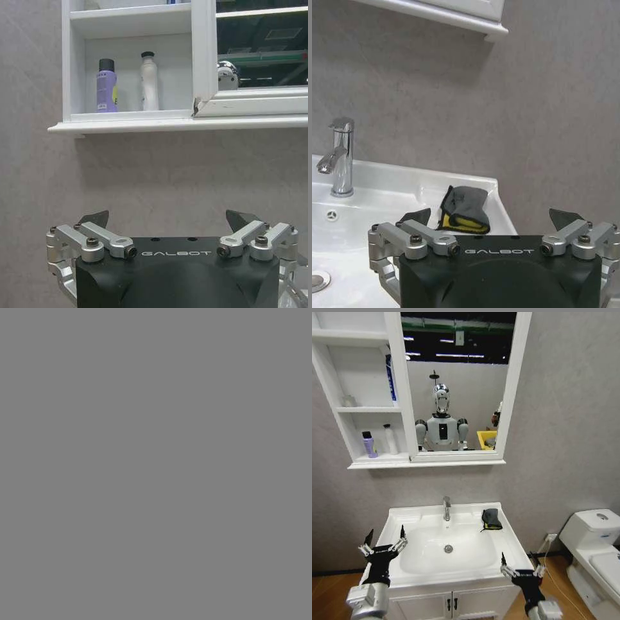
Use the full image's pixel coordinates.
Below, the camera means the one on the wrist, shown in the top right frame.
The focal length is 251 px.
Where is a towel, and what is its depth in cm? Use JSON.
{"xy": [466, 208], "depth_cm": 57.0}
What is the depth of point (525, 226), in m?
0.80
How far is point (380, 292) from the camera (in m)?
0.52
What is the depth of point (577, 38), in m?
0.64
